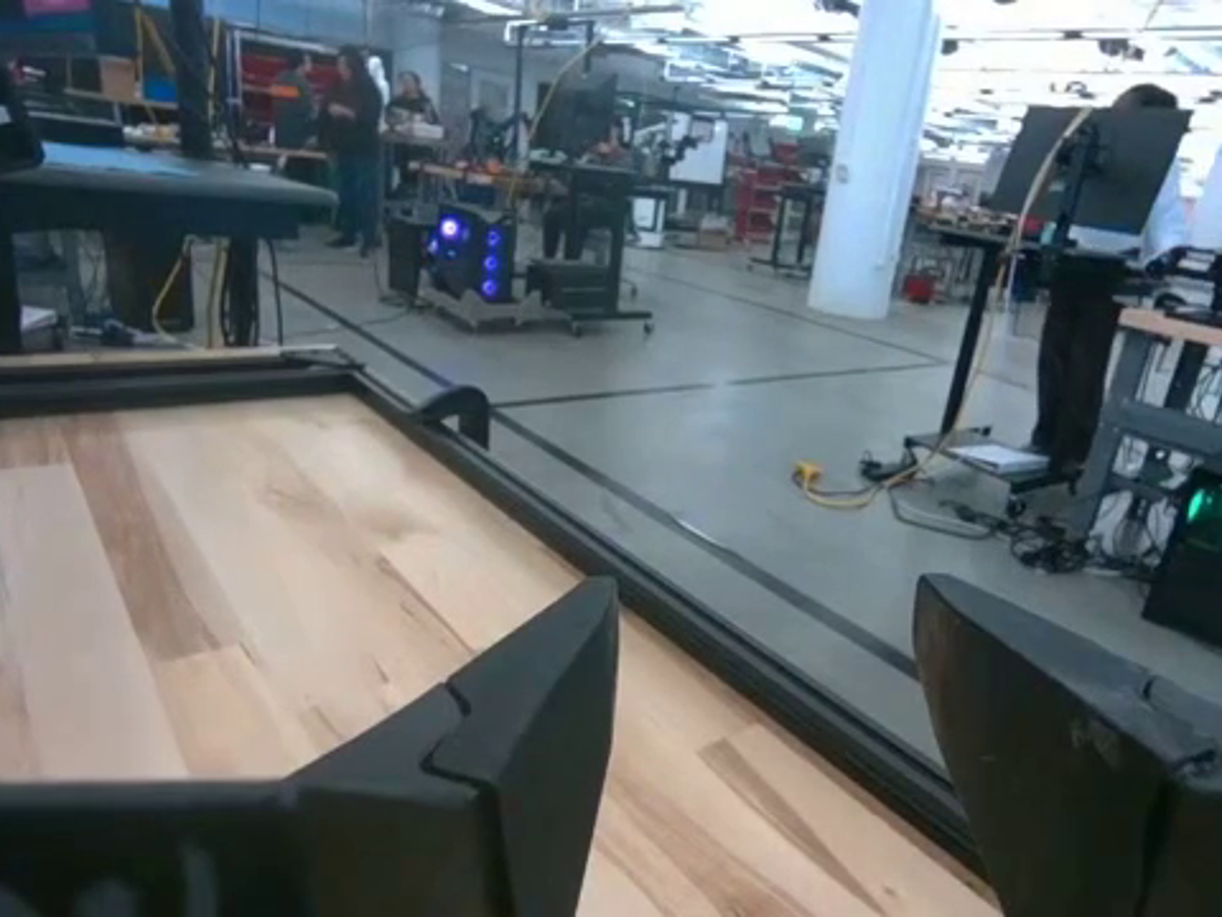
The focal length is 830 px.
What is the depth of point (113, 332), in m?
3.425
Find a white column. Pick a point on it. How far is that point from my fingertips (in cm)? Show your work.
Where the fingertips would meet: at (766, 602), depth ≈ 10.9 cm
White column: at (897, 47), depth ≈ 500.8 cm
Forward = object depth − fingertip depth = 500.8 − 10.9 = 489.9 cm
Right of the fingertips ≈ 127.8 cm
Down from the fingertips ≈ -254.7 cm
Total distance = √(forward² + right² + down²) = √(489.9² + 127.8² + (-254.7)²) = 566.8 cm
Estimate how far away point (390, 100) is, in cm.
493.2
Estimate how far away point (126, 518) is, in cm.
49.7
